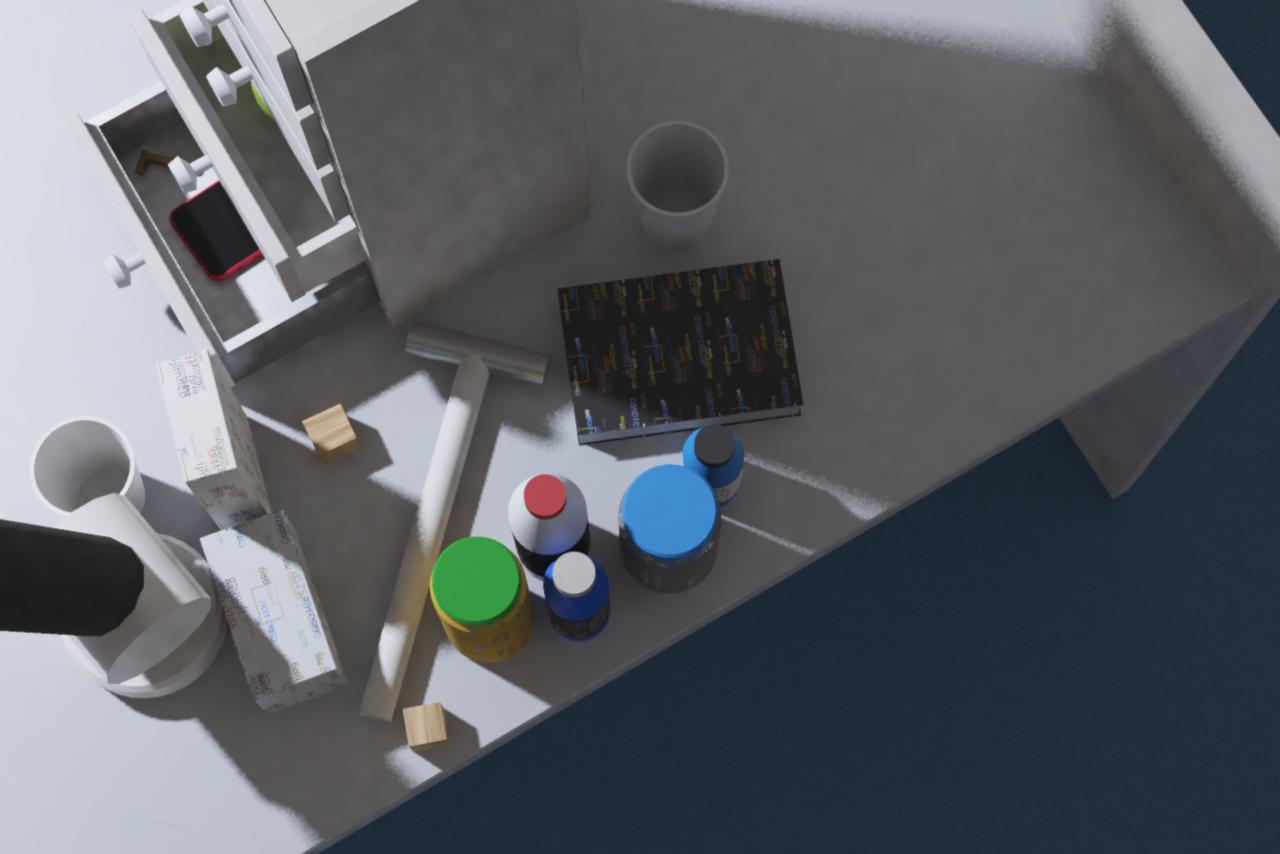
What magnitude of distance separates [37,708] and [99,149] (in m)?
0.43

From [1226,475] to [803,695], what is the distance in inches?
19.71

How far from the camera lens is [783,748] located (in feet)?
8.12

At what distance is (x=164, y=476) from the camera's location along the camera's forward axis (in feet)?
6.20

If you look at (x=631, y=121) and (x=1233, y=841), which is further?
(x=1233, y=841)

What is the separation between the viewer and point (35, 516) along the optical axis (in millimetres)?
1882

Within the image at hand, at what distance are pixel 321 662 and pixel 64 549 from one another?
0.25 meters

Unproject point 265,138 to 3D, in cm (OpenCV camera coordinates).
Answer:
(-28.2, -21.7, 184.0)

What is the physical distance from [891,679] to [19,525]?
3.795 ft

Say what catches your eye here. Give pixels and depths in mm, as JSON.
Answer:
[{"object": "jar", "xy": [669, 528], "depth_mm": 1751}, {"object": "bottle", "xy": [577, 596], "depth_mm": 1732}]

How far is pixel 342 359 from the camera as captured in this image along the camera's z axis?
1.91 m

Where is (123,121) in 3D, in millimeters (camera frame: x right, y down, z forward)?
(-400, -237, 1894)

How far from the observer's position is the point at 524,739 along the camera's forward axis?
2477 millimetres

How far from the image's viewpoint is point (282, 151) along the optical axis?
6.027ft

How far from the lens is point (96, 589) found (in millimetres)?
1626

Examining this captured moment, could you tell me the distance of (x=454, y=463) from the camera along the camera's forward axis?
6.125 feet

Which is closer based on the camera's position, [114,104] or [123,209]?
[123,209]

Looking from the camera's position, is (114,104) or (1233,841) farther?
(1233,841)
